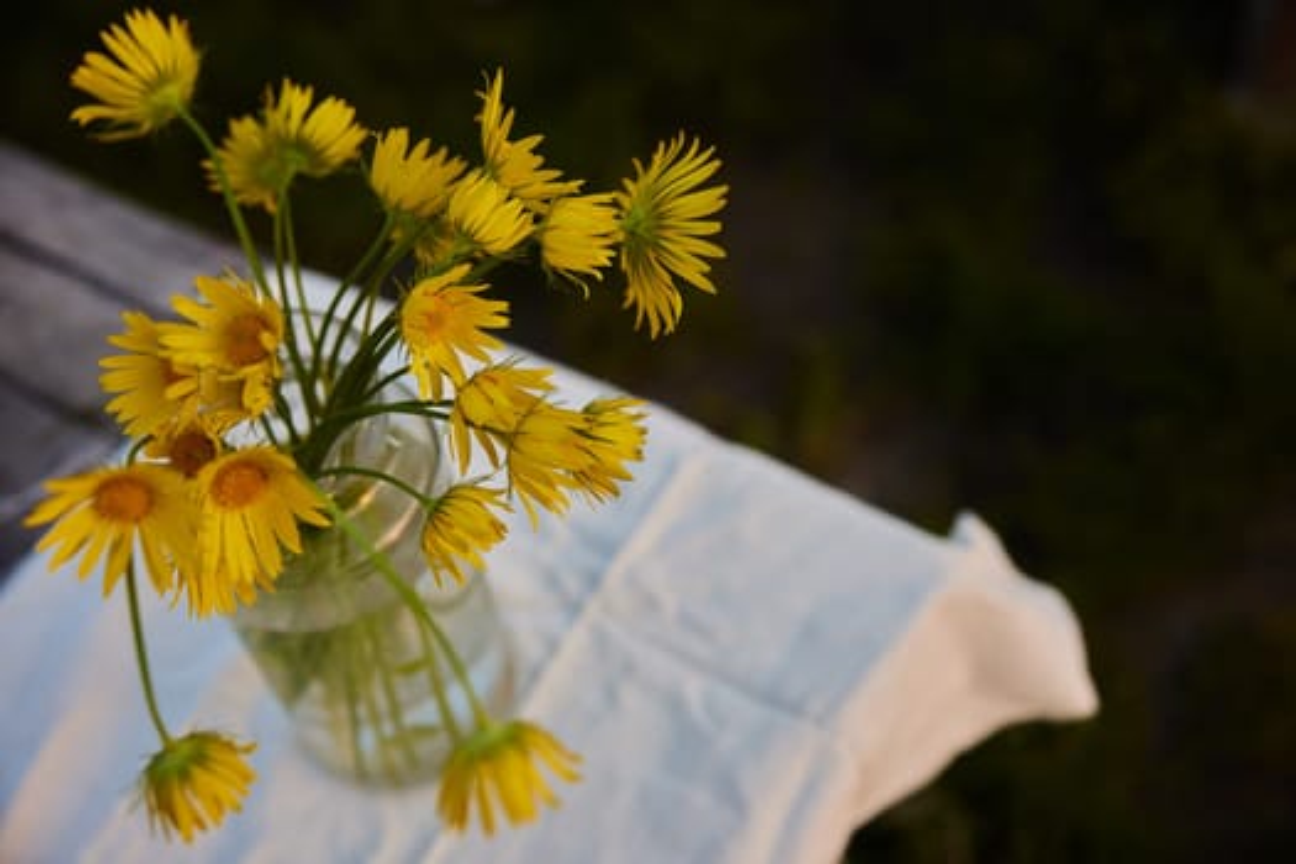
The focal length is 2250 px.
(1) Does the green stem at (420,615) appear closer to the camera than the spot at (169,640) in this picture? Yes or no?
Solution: yes
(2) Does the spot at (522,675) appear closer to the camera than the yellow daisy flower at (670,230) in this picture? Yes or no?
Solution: no
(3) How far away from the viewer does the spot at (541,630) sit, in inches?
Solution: 32.1 in
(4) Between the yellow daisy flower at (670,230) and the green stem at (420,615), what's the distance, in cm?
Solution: 12.4 cm
